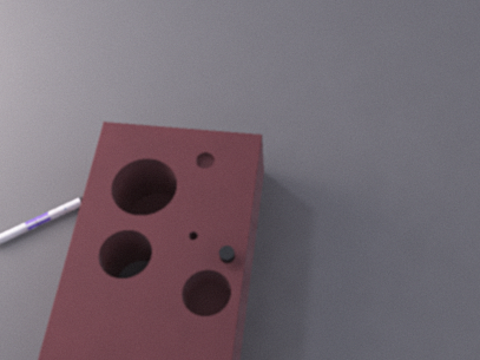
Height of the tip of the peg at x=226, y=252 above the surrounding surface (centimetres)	0.8
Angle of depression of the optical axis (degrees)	60
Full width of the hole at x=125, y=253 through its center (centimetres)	4.2
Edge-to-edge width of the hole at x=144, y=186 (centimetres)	5.5
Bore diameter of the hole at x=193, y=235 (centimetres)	0.8
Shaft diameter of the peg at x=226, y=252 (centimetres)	1.2
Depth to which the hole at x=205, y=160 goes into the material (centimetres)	0.5
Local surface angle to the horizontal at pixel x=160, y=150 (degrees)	0
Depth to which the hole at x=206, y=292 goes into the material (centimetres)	2.8
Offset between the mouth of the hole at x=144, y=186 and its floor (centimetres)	6.2
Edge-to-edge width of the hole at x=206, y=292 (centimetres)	3.8
